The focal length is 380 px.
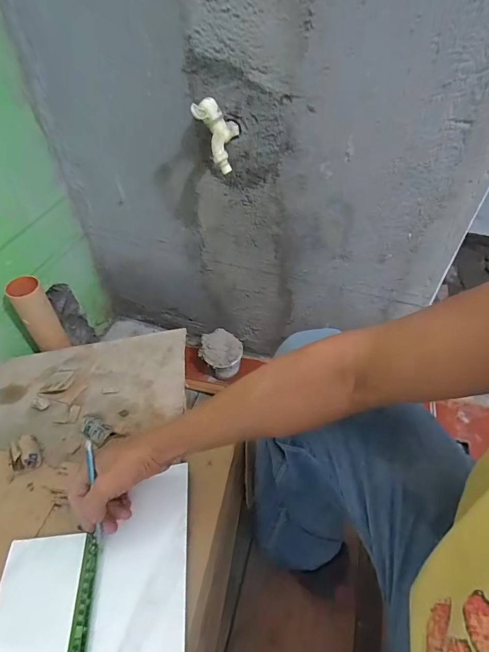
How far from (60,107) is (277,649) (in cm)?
96.7

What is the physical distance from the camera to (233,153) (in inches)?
24.66

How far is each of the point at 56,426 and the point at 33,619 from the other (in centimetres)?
25.0

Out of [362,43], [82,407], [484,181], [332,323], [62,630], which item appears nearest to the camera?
[62,630]

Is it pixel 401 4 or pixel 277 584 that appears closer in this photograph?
pixel 401 4

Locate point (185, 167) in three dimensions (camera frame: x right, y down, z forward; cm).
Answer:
(-10.5, -28.1, 67.8)

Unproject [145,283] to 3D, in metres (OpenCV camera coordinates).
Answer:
(-0.243, -0.103, 0.932)

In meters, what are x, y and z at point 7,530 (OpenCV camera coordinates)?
(-0.309, 0.266, 0.498)

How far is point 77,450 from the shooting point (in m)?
0.57

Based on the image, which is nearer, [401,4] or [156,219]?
[401,4]

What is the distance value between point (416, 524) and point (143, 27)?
71.0cm

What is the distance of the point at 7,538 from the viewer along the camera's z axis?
49.2 centimetres

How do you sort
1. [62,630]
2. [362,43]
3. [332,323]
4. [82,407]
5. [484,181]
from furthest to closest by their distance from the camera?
1. [332,323]
2. [82,407]
3. [484,181]
4. [362,43]
5. [62,630]

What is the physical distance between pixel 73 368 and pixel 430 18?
0.71m

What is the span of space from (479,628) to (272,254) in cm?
61.7

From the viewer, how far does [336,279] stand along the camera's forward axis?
0.74 metres

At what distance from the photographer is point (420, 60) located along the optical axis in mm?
466

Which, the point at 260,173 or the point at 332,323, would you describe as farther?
the point at 332,323

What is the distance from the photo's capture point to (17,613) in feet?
1.42

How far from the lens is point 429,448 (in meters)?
0.42

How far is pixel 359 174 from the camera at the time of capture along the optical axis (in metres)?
0.58

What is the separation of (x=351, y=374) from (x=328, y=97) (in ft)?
1.34

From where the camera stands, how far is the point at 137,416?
61.0 cm
